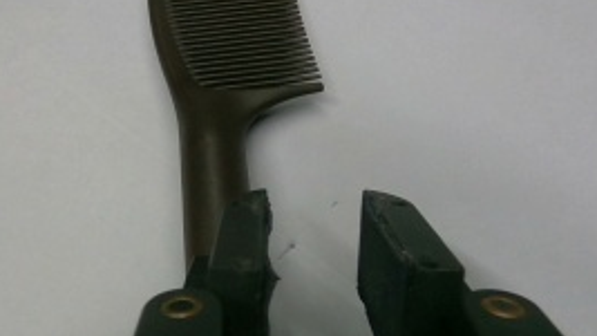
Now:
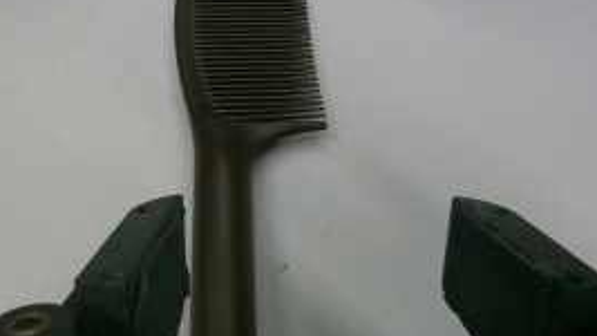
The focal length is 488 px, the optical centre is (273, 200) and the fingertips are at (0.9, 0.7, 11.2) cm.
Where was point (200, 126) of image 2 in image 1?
[182, 99]
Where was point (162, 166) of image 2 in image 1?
[147, 152]
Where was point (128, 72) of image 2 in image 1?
[103, 57]
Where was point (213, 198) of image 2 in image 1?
[203, 172]
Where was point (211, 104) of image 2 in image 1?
[193, 76]
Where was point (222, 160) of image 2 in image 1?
[208, 130]
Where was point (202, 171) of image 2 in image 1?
[188, 147]
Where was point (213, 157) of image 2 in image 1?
[199, 130]
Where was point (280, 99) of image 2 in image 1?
[269, 65]
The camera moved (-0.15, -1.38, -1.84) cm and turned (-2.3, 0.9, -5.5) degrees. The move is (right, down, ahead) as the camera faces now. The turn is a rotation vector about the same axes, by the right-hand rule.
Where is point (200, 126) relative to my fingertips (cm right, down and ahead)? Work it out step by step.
In image 1: (182, 99)
Lens distortion: small
With the camera's turn undone = (182, 99) rotated by (2.3, -0.9, 5.5) degrees = (184, 69)
Disparity in y = 69 − 126 = -57 px
Pixels from centre = 69 − 200 = -131 px
Depth = (focal length × move down − pixels from centre × move ahead) ÷ disparity = (488 × (-1.38) − (-131) × (-1.84)) ÷ (-57) = (-673.44 − 241.04) ÷ (-57) = -914.48 ÷ (-57) = 16.0 cm
Right of the camera = (x − centre x) × depth ÷ focal length = (200 − 273) × 16.0 ÷ 488 = -2.4 cm
Down from the camera = (y − centre y) × depth ÷ focal length = (126 − 200) × 16.0 ÷ 488 = -2.4 cm
From the fingertips = (right, down, depth) − fingertips = (-2.4, -2.4, 16.0) − (0.9, 0.7, 11.2) = (-3.3, -3.1, 4.8) cm
Between the fingers? no
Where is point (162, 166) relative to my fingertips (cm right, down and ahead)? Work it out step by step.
In image 1: (147, 152)
Lens distortion: small
With the camera's turn undone = (147, 152) rotated by (2.3, -0.9, 5.5) degrees = (144, 120)
Disparity in y = 120 − 166 = -46 px
Pixels from centre = 120 − 200 = -80 px
Depth = (focal length × move down − pixels from centre × move ahead) ÷ disparity = (488 × (-1.38) − (-80) × (-1.84)) ÷ (-46) = (-673.44 − 147.2) ÷ (-46) = -820.64 ÷ (-46) = 17.8 cm
Right of the camera = (x − centre x) × depth ÷ focal length = (162 − 273) × 17.8 ÷ 488 = -4.0 cm
Down from the camera = (y − centre y) × depth ÷ focal length = (166 − 200) × 17.8 ÷ 488 = -1.2 cm
From the fingertips = (right, down, depth) − fingertips = (-4.0, -1.2, 17.8) − (0.9, 0.7, 11.2) = (-4.9, -1.9, 6.6) cm
Between the fingers? no
